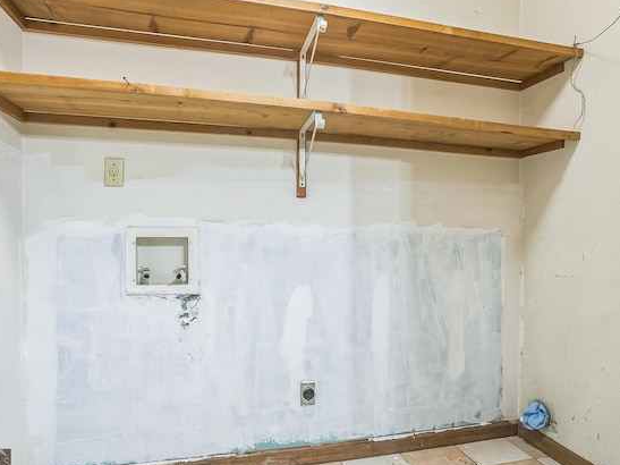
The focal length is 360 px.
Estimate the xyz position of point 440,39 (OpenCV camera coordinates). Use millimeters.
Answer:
(530, -787, 1461)

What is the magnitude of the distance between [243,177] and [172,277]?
52cm

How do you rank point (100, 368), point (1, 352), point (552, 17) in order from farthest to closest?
point (552, 17) > point (100, 368) > point (1, 352)

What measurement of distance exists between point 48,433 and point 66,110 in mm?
1242

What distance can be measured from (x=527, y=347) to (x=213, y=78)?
6.47 ft

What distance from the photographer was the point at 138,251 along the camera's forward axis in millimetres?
1448

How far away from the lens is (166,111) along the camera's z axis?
4.34ft

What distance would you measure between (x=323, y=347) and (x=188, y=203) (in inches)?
34.2

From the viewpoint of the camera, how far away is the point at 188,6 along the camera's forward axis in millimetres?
1246

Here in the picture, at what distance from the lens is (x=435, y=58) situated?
1.63m

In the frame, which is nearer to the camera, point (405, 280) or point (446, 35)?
point (446, 35)

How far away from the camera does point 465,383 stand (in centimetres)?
180

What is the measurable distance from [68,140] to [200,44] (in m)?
0.65

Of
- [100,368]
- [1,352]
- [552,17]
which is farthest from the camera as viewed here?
[552,17]

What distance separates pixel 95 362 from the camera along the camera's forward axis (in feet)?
4.59

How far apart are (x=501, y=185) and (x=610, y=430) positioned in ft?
3.67

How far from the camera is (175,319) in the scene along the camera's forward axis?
1.47 metres

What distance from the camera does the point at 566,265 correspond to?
1.63 m

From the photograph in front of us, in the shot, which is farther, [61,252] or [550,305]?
[550,305]

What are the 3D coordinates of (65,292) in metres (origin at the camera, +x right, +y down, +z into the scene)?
(-0.96, 0.23, 1.37)

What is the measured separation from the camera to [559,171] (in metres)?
1.66

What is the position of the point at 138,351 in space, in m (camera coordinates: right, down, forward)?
(-0.70, 0.48, 1.44)
